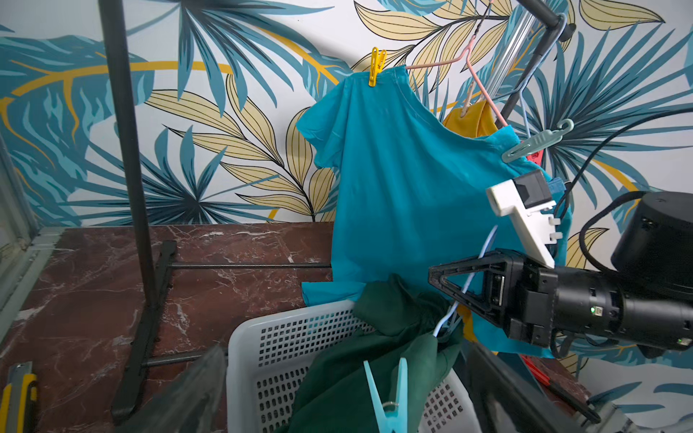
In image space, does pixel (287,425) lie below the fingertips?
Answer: yes
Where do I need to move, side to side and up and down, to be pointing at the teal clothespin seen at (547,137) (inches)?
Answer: right 8.9 inches, up 1.5 inches
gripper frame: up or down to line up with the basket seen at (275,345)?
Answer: down
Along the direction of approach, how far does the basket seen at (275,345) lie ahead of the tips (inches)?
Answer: 8.5 inches
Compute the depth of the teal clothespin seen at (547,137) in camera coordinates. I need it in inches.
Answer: 10.7 inches
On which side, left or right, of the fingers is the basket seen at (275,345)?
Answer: left
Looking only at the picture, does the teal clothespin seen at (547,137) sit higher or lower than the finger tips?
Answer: higher
